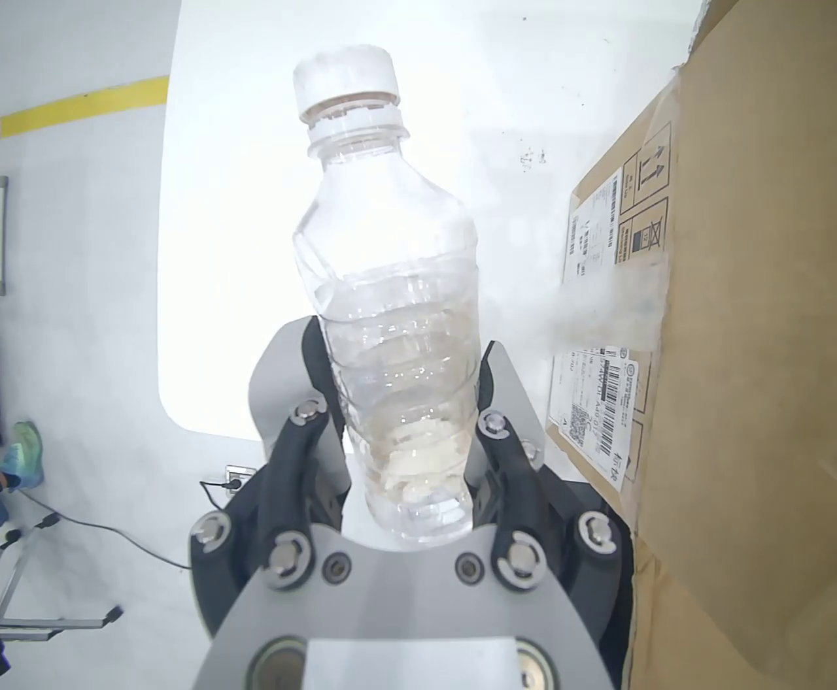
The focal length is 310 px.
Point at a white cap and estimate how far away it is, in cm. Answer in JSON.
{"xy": [350, 70], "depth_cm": 8.5}
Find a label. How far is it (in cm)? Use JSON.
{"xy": [594, 384], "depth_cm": 21.5}
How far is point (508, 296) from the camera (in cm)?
30.9
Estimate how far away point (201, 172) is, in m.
0.337
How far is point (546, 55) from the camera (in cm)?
28.1
